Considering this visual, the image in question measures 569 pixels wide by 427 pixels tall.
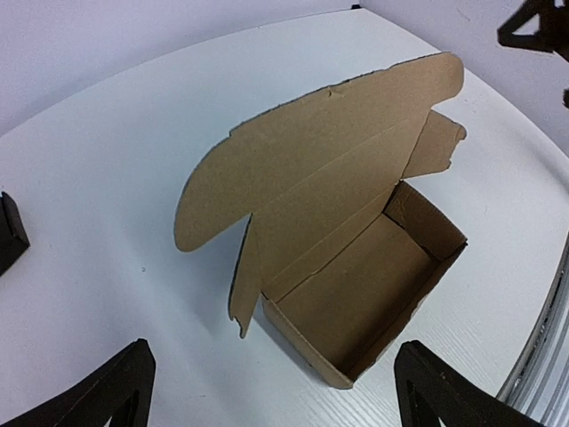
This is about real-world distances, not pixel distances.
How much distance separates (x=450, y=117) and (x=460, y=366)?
1.289ft

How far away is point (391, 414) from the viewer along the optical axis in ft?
0.69

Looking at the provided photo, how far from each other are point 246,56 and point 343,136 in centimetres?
40.9

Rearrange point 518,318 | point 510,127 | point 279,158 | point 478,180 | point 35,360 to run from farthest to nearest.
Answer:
point 510,127 > point 478,180 > point 518,318 > point 35,360 > point 279,158

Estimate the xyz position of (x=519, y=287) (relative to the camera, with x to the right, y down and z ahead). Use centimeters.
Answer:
(30.1, 9.9, 28.2)

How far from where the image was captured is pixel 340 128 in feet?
0.52

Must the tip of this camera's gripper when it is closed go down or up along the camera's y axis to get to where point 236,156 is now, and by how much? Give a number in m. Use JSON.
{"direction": "up", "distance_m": 0.074}

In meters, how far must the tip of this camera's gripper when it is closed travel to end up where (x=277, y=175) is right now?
0.09

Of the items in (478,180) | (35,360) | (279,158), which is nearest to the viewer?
(279,158)

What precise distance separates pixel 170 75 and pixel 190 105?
0.10 metres

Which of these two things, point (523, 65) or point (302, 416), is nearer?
point (302, 416)

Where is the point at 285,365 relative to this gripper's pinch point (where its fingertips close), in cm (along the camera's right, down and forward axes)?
(0.9, 8.1, 14.2)

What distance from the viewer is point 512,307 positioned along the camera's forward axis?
26.8 cm

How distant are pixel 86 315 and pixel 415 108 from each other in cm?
33.6

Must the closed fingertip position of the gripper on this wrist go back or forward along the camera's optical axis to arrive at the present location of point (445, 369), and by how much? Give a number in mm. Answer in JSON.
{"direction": "back", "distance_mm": 23}

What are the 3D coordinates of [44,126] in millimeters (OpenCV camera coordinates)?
(-370, -130, 376)

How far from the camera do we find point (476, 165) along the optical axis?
388mm

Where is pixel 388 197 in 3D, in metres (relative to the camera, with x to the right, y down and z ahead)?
(0.117, -0.011, 0.302)

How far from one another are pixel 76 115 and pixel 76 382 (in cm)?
38.1

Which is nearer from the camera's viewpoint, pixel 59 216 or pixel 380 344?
pixel 380 344

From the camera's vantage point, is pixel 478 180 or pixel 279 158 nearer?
pixel 279 158

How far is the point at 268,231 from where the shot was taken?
17.9cm

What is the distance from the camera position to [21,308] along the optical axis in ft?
0.76

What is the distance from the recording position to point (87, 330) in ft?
0.76

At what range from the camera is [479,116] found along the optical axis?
1.521 ft

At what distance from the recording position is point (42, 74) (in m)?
0.37

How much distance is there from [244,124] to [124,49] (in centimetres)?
49.9
